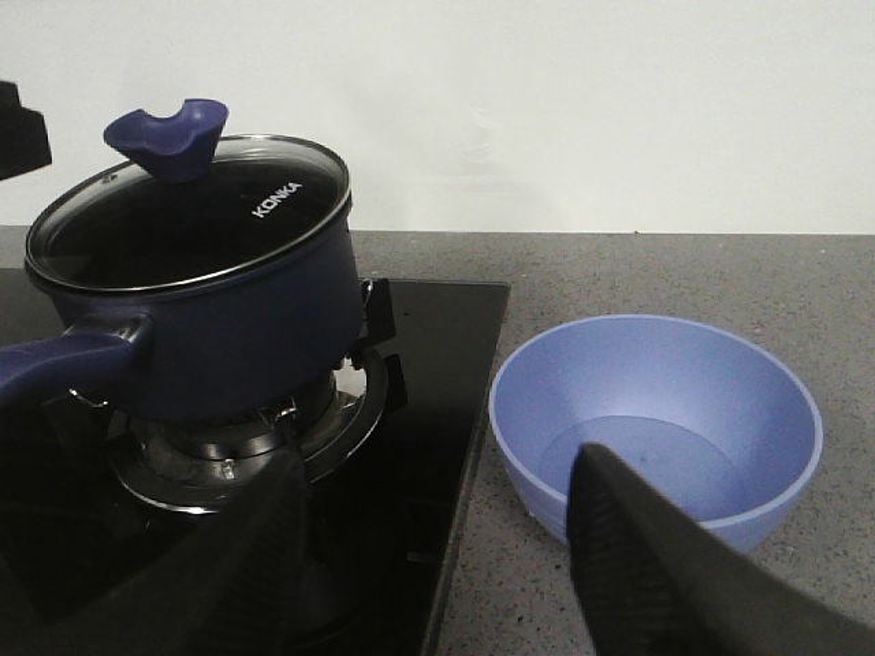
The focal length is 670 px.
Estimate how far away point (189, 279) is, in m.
0.30
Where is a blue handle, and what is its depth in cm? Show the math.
Position in the image: (174, 146)
Edge pixels: (164, 118), (178, 182)
Size in pixels = sqrt((178 - 164)^2 + (182 - 118)^2) = 66 px
Physical size ≈ 3.4 cm
Distance from the camera = focal length * physical size / size in pixels = 670 * 3.4 / 66 = 34.5 cm
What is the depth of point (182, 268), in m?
0.31
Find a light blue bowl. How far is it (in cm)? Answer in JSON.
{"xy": [700, 409], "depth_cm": 36.6}
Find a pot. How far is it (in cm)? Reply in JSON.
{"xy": [198, 276], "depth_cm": 30.4}
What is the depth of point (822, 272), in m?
0.53
